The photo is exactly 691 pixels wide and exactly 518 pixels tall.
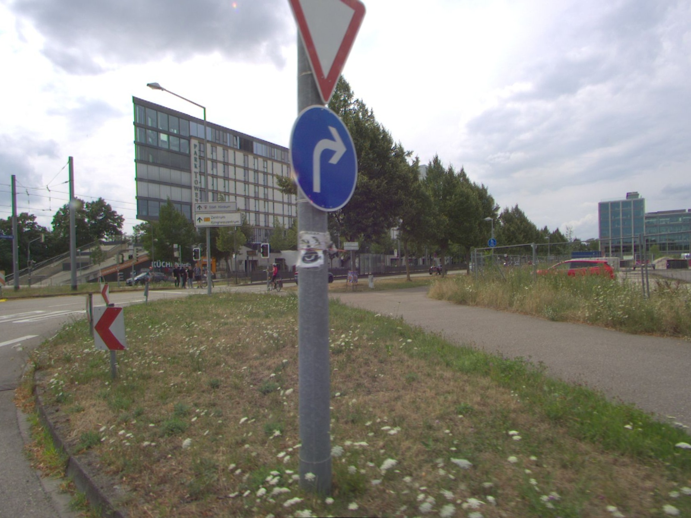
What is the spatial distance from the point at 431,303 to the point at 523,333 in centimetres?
708

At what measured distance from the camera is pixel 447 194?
4702 cm

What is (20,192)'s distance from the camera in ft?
99.8

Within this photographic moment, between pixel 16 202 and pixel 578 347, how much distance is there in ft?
127

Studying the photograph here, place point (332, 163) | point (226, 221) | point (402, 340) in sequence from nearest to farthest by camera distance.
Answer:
point (332, 163), point (402, 340), point (226, 221)

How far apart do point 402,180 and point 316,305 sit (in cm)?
1570

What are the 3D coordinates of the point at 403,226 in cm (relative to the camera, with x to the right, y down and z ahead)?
(536, -285, 3944)

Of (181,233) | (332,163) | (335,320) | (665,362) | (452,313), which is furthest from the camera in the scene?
(181,233)

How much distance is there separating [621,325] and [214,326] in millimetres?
8945

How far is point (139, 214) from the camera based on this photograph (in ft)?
228

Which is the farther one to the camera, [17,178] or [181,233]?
[181,233]

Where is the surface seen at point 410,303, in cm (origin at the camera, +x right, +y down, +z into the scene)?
(250, 166, 1644)

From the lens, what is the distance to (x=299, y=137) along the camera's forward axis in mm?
2487

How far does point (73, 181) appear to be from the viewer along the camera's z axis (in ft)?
91.4

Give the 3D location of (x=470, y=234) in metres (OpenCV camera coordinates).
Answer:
(13.76, -2.60, 47.25)

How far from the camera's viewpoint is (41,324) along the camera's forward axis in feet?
37.4

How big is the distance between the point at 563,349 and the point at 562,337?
48.5 inches

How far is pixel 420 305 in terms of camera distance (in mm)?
15346

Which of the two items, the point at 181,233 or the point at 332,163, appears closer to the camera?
the point at 332,163

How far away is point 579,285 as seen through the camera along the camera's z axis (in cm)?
1132

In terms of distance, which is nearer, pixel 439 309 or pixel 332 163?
pixel 332 163

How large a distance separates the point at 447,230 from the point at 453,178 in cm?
706

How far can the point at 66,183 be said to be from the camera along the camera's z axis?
28.6 meters
